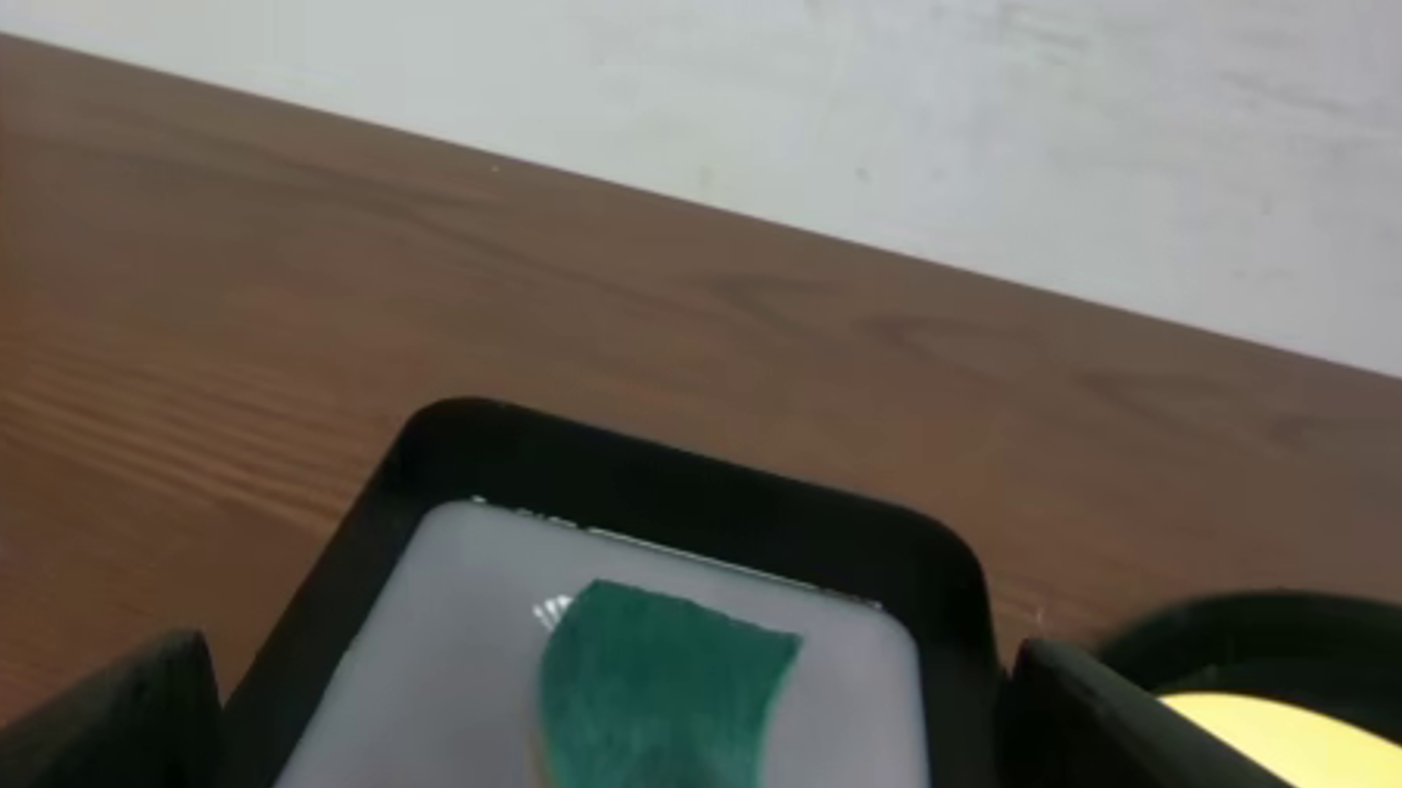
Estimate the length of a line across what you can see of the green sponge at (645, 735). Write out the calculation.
True size ≈ 5.8 cm
Edges: (543, 735), (764, 735)
Size in the image = 764 - 543 = 221 px
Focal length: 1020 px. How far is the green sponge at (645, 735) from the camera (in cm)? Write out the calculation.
Distance from the camera = focal length × true size / size in the image = 1020 × 5.8 / 221 = 26.8 cm
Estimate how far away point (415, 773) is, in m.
0.264
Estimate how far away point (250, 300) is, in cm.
44.8
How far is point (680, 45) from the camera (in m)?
0.576
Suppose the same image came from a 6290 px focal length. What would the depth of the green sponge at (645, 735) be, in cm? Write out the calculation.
Distance from the camera = focal length × true size / size in the image = 6290 × 5.8 / 221 = 165.1 cm
